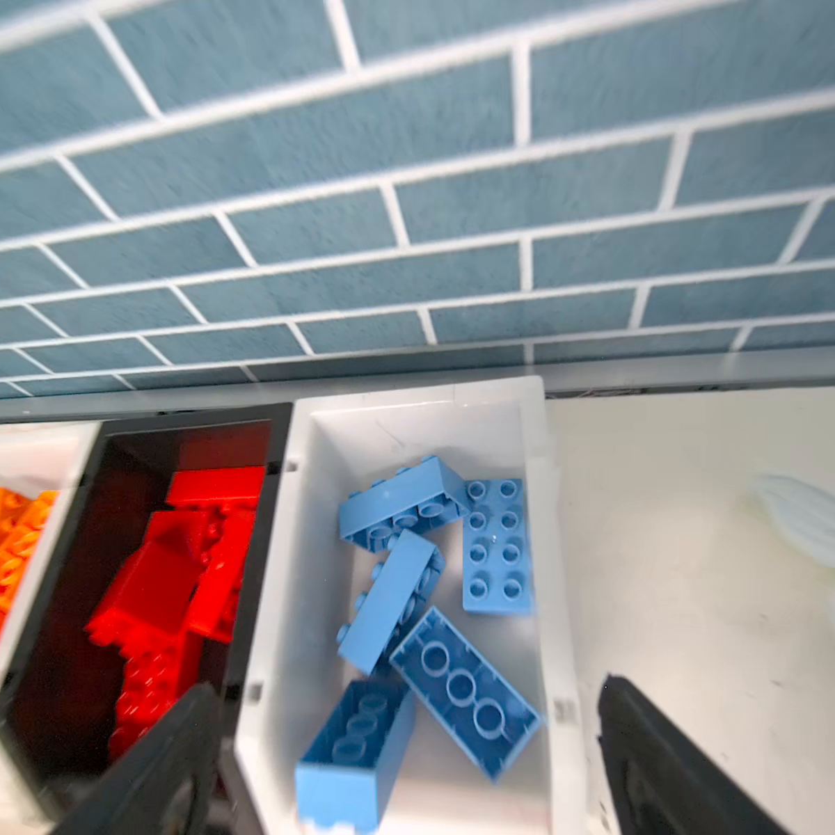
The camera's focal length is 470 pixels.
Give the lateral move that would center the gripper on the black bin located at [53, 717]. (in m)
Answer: It comes to 0.165m left.
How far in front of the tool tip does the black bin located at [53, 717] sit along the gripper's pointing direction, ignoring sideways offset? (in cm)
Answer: Something like 7.9cm.
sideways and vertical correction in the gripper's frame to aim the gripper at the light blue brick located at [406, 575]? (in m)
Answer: You'd move 0.003m right and 0.075m down.
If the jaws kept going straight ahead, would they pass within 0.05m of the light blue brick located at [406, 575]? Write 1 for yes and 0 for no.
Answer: 0
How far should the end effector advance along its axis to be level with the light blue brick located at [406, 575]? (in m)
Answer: Looks like 0.116m.
